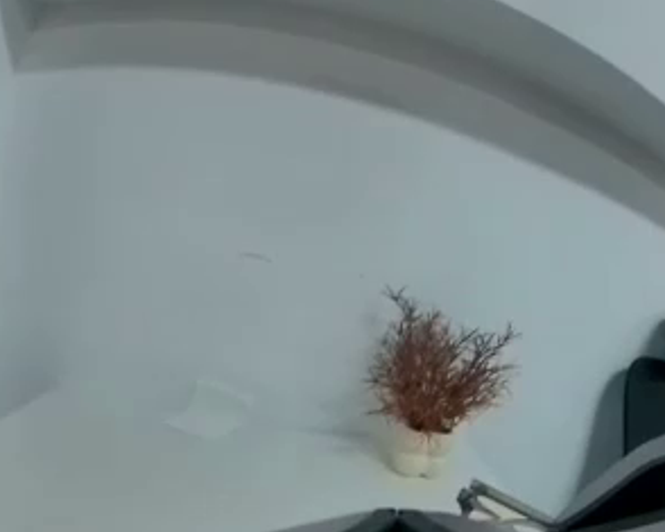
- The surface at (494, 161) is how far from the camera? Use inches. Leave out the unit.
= 22.4
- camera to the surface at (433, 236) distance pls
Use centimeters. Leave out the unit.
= 56.3
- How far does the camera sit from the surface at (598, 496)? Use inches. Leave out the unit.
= 4.6
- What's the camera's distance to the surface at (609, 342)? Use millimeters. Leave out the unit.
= 576
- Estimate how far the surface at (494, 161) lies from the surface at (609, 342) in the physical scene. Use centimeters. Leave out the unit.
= 46.7
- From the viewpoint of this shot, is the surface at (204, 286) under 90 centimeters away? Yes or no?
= Yes
